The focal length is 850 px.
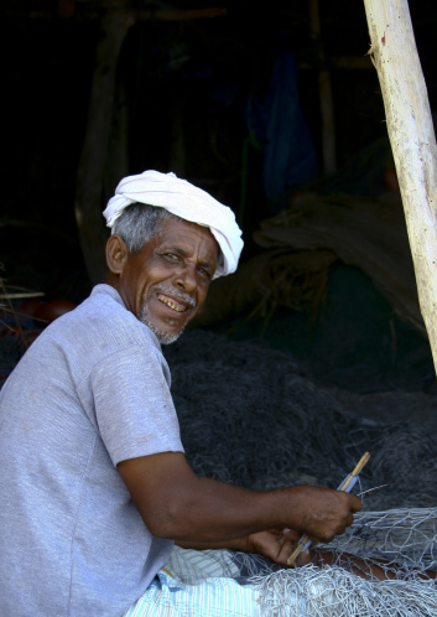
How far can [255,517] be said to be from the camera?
6.18 ft

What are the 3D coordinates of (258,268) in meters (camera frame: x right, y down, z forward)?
(0.27, -0.27, 5.76)

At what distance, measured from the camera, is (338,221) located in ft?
18.6

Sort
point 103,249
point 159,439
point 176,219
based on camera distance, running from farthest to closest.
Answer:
point 103,249 > point 176,219 > point 159,439

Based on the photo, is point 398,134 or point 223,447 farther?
point 223,447

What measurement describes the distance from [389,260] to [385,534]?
2779mm

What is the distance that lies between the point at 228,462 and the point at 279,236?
8.32 ft

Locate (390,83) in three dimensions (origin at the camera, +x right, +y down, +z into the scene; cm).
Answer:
(35, -46, 179)

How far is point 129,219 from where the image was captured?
213 centimetres

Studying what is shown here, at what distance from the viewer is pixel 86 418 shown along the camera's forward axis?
183 centimetres

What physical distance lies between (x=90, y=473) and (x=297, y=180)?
512cm

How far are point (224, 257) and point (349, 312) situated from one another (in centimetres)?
327

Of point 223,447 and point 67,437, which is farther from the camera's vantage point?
point 223,447

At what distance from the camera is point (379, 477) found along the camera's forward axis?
139 inches

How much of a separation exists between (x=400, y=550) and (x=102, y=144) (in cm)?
381

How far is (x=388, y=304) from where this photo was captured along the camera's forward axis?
5.27 metres

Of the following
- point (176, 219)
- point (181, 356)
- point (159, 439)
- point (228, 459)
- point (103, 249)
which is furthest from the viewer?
point (103, 249)

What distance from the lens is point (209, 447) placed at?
362 cm

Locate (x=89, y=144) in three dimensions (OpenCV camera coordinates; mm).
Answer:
(-841, -1069, 5652)

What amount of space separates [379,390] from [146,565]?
122 inches

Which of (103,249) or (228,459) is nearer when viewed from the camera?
(228,459)

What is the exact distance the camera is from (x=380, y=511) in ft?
9.70

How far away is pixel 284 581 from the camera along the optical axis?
2.04 metres
